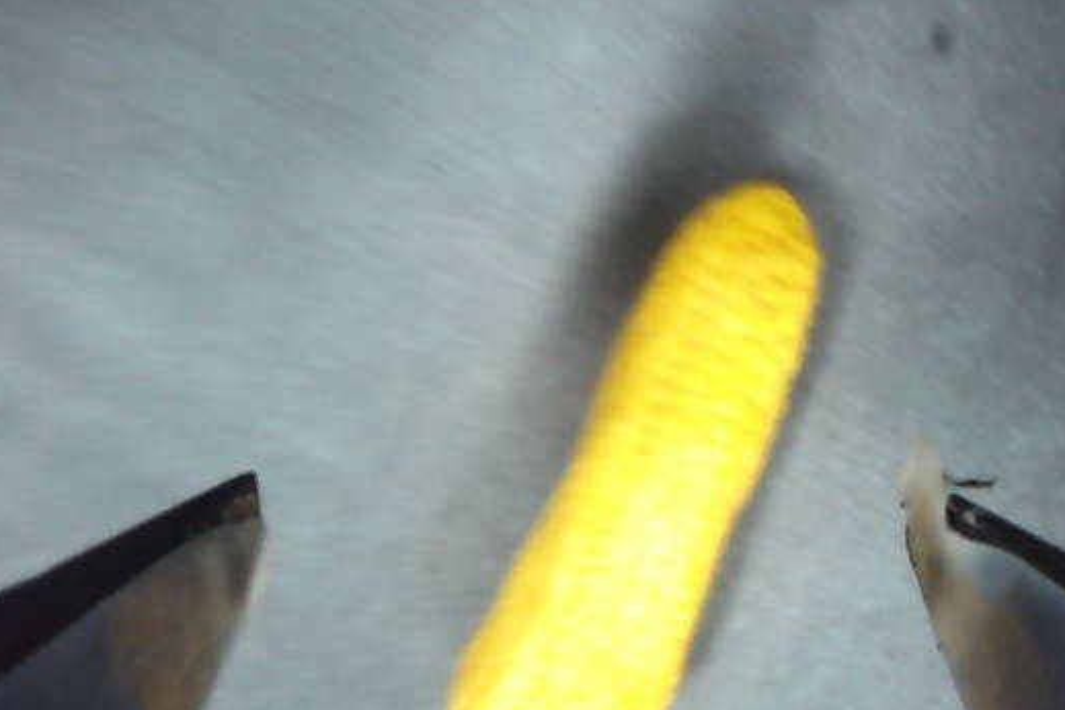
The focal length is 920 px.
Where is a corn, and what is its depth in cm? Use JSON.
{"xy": [575, 657], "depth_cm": 17.7}
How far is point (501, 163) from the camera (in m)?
0.205
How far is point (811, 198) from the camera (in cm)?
20.0
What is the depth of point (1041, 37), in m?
0.192
